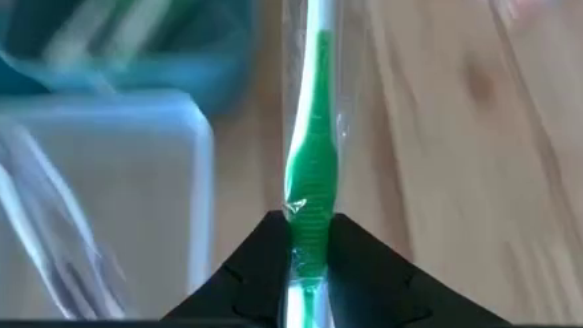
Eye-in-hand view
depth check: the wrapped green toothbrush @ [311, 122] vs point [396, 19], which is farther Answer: point [396, 19]
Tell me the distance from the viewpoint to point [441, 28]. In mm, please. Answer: It's 319 mm away.
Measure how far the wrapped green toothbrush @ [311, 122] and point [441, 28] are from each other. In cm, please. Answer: I get 26.1 cm.
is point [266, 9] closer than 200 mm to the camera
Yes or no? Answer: no
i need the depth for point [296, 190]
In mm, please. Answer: The depth is 97 mm.
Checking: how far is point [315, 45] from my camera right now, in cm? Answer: About 9.7 cm from the camera.
